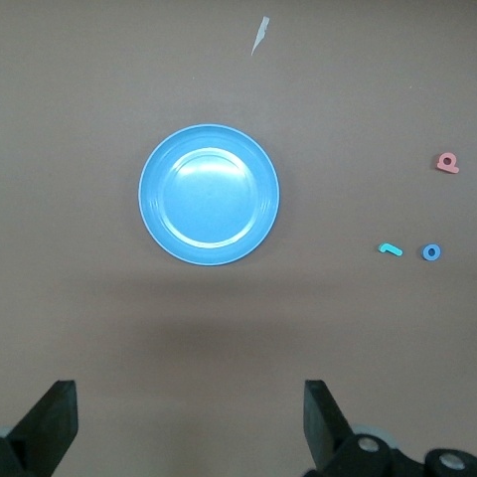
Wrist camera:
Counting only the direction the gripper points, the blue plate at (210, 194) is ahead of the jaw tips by 40.6 centimetres.
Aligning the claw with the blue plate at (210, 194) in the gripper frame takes 0.1 centimetres to the right and 9.7 centimetres up.
